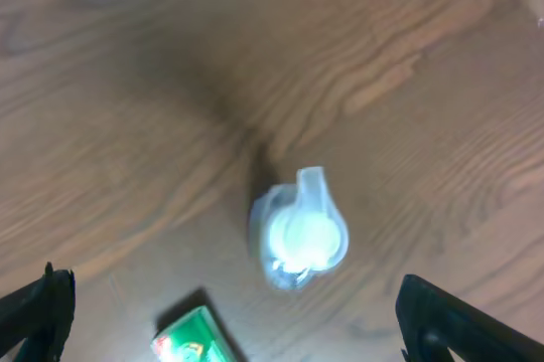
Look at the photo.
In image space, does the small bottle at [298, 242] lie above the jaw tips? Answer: Yes.
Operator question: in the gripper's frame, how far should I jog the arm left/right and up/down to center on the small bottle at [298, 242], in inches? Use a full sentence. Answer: Move the gripper 1.4 in to the right and 1.4 in down.
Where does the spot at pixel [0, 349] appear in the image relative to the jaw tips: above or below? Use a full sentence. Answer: In the image, the spot at pixel [0, 349] is below the jaw tips.
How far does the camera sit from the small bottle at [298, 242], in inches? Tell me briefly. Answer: 7.1 in.
